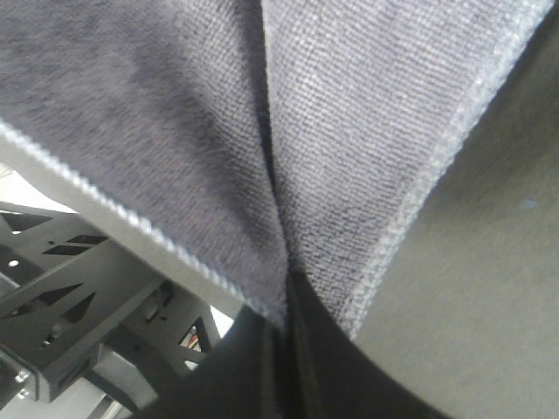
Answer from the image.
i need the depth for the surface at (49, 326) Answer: 401 millimetres or so.
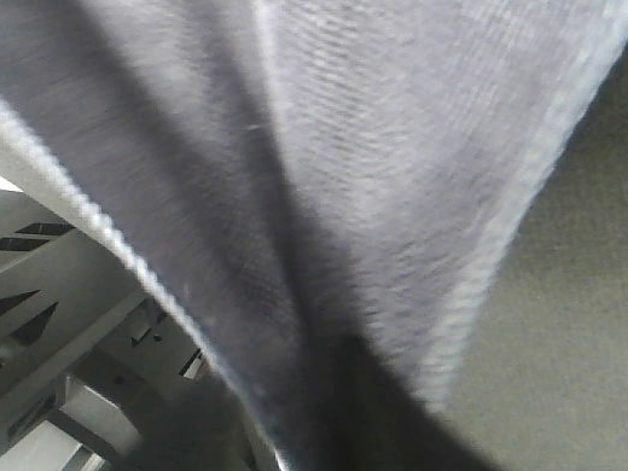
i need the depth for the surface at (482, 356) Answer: 183 millimetres or so.
